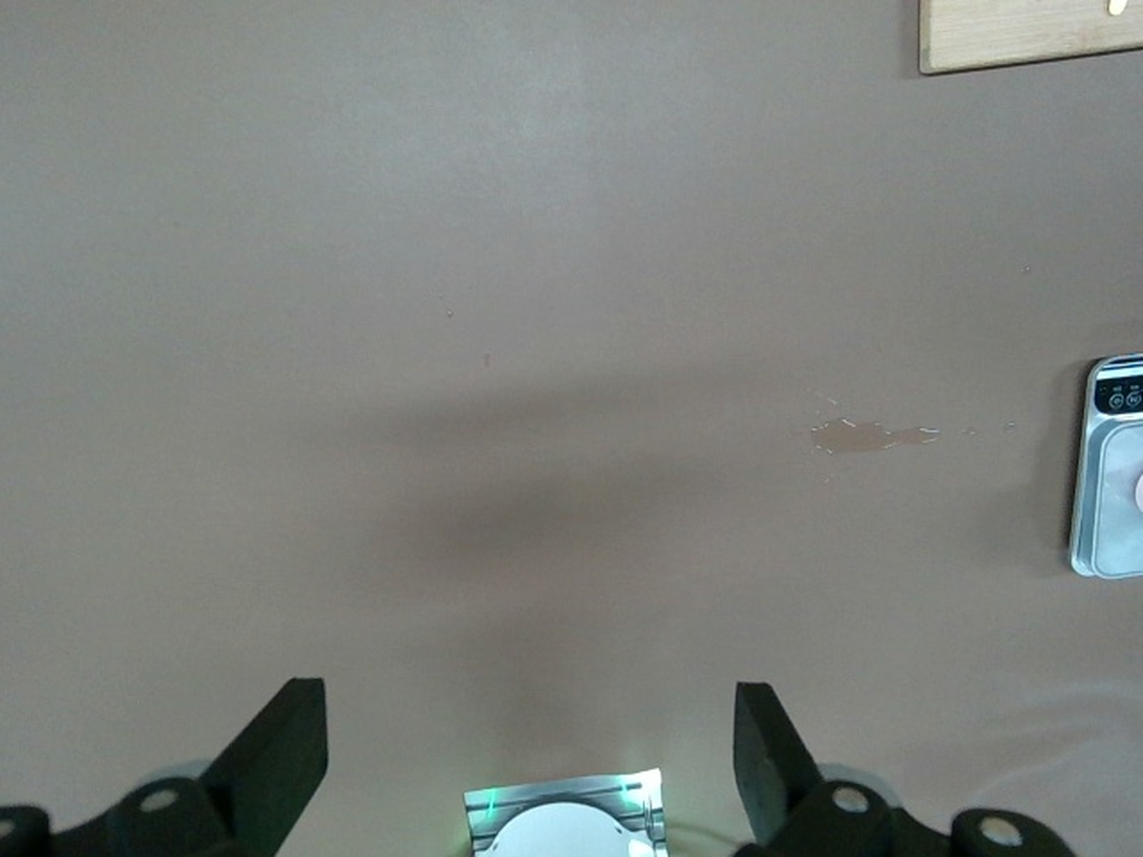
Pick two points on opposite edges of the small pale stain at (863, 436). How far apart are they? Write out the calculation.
True size ≈ 11.3 cm
Opposite edges: (811, 436), (938, 436)
Size in the image = 938 - 811 = 127 px
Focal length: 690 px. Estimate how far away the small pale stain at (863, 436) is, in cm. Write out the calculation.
Depth = focal length * true size / size in the image = 690 * 11.3 / 127 = 61.4 cm
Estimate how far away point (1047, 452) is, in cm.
60.7
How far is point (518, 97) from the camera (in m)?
0.503
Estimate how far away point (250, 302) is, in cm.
53.6
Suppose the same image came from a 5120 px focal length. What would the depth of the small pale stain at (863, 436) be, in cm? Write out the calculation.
Depth = focal length * true size / size in the image = 5120 * 11.3 / 127 = 455.6 cm
